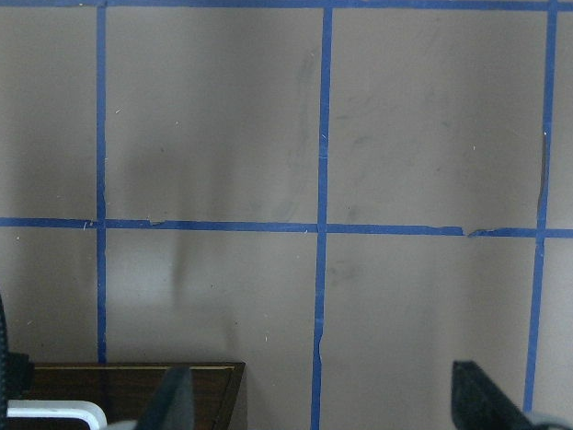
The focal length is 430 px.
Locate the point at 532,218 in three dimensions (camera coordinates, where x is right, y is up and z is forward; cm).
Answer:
(26.6, -0.4, 46.2)

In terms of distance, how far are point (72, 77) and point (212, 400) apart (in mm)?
366

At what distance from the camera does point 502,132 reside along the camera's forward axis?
45.6 centimetres

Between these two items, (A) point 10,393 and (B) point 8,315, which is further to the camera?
(B) point 8,315

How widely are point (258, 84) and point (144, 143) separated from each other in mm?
139

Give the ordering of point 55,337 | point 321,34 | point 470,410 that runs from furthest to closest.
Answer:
1. point 55,337
2. point 321,34
3. point 470,410

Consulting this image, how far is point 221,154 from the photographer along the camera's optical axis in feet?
1.521

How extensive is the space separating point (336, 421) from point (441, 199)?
27.5cm

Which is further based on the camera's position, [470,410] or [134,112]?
[134,112]

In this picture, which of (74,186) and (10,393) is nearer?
(10,393)

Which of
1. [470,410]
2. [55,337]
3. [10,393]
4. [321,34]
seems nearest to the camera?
[470,410]

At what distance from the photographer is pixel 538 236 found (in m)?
0.464

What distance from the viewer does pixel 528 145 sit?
45.7cm

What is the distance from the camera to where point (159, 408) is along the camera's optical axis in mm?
117

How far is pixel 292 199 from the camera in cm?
46.6

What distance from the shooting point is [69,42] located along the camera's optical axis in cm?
45.8

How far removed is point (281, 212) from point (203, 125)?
126mm

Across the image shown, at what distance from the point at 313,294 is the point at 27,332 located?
0.327 metres

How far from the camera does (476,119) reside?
0.456m

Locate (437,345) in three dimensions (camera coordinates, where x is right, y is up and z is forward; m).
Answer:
(0.168, -0.146, 0.475)

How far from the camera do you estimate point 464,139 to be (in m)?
0.458

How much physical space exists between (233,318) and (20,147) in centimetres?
29.9

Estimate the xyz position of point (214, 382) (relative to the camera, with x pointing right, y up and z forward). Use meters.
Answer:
(-0.073, -0.172, 0.436)
